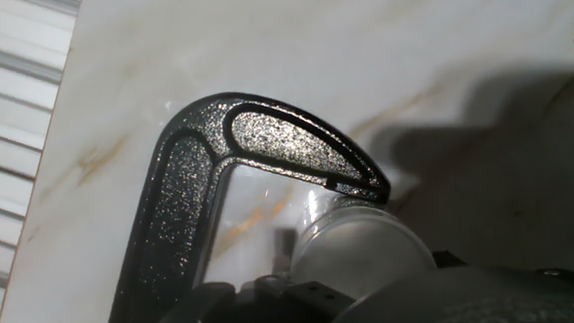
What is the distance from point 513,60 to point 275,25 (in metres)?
0.145

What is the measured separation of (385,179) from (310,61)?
3.37 inches

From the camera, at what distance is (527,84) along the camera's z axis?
10.79 inches

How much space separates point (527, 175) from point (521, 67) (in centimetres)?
6.5

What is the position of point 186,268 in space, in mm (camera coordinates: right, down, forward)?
(-60, 64, 272)

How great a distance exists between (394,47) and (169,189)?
0.161m

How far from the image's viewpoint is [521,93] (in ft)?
0.900

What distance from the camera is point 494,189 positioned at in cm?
27.7

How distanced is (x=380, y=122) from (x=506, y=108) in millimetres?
76

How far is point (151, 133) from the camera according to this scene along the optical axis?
283mm

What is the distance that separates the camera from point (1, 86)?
0.947ft

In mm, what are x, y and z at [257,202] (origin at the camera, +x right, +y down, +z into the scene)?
(-18, 26, 281)

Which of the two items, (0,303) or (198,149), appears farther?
(0,303)

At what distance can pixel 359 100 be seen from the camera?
277 mm

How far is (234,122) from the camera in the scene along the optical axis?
0.266 meters

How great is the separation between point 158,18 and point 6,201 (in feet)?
0.502

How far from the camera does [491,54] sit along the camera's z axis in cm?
27.4

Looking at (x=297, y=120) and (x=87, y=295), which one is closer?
(x=297, y=120)

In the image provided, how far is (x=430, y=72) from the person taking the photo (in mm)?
276

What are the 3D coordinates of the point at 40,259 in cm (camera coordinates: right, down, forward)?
(-15.7, 6.2, 28.9)
